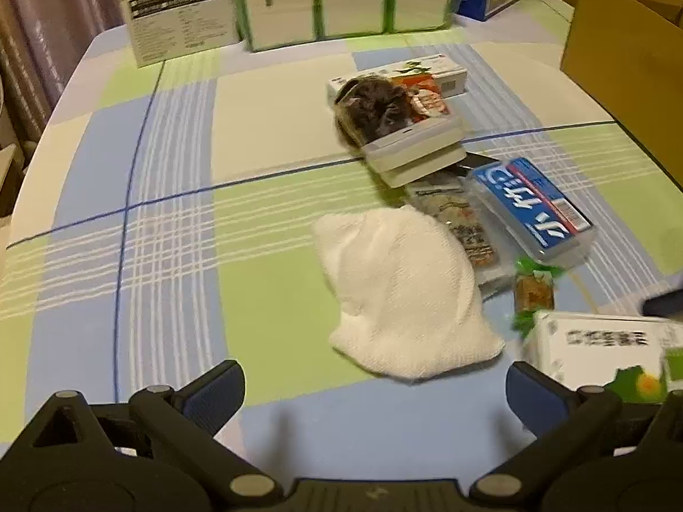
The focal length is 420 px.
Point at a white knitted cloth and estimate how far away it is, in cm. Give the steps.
Pixel: (398, 272)
Edge pixels: (396, 209), (422, 378)
Apparent size = √((422 - 396)² + (378 - 209)²) = 171 px
True size ≈ 8.4 cm
Depth = focal length × true size / apparent size = 420 × 8.4 / 171 = 20.6 cm
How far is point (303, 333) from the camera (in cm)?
22.9
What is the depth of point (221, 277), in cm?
24.9
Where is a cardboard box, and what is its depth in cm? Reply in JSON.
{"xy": [634, 71], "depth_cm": 32.0}
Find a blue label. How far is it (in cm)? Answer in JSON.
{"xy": [523, 191], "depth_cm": 25.7}
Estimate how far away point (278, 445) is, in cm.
19.1
